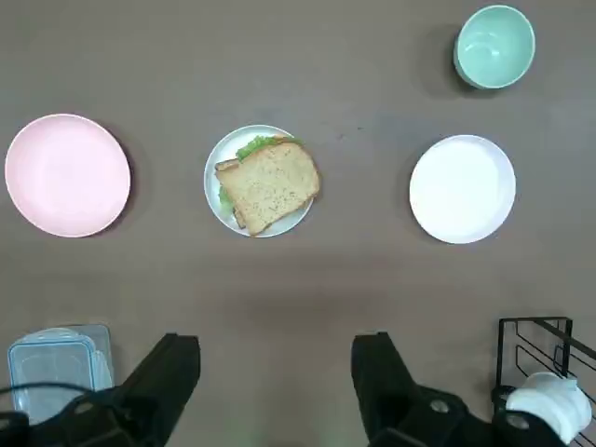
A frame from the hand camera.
- Depth of the sandwich near 267,184 from the viewer?
Options: 551 mm | 1974 mm | 1043 mm
- 551 mm
- The white plate near 463,189 to the pink plate near 68,173, how far?
Options: 671 mm | 1148 mm | 392 mm
- 671 mm
- Planning a pinch grasp: is the white plate near 463,189 narrower than the 350 mm finger gap?
Options: Yes | No
- Yes
